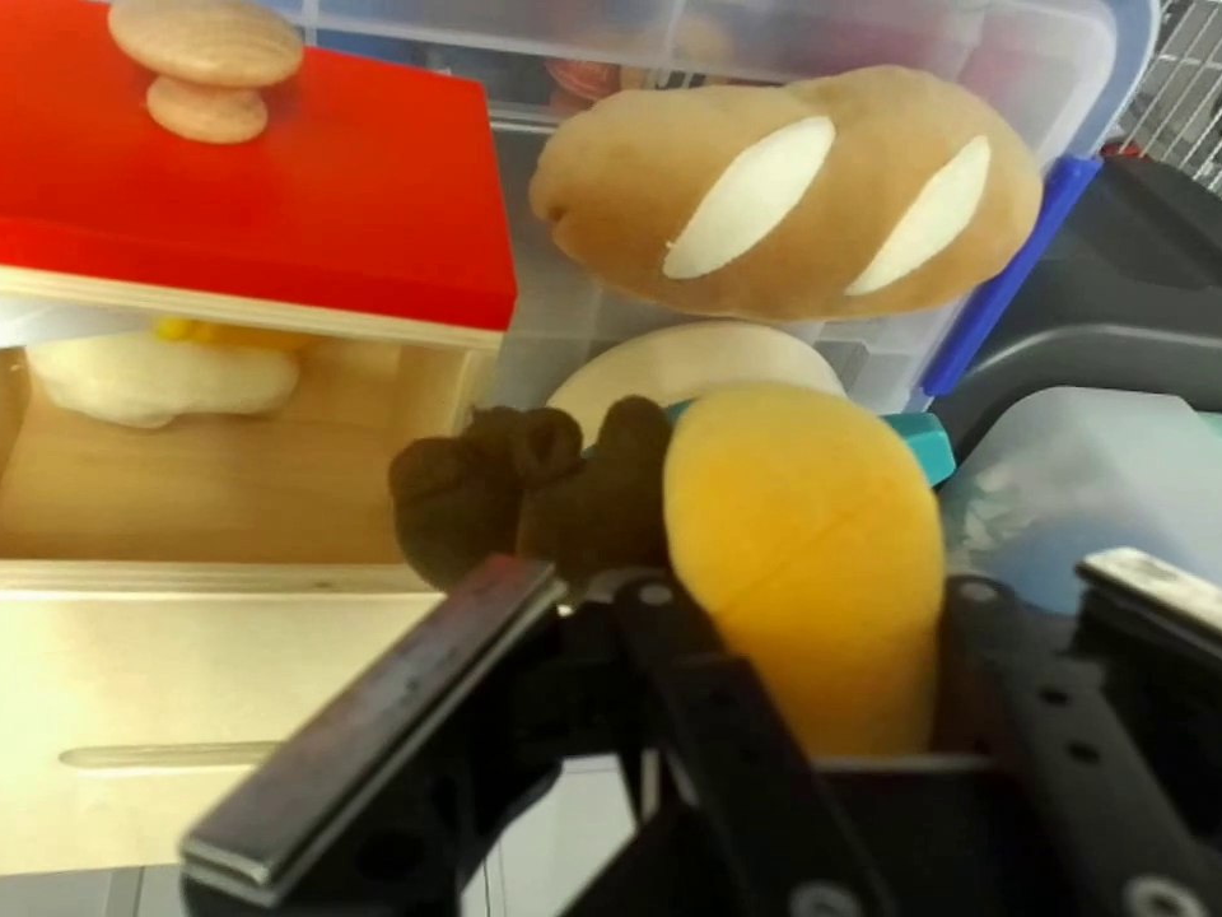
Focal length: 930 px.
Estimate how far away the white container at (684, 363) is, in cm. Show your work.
Actual span ≈ 9.0 cm
Edges: (547, 401), (815, 351)
Apparent span = √((815 − 547)² + (401 − 351)²) = 273 px
Distance from the camera = focal length × actual span ÷ apparent span = 930 × 9.0 ÷ 273 = 30.7 cm
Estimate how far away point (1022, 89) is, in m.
0.26
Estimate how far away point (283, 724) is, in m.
0.24
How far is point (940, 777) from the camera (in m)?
0.09
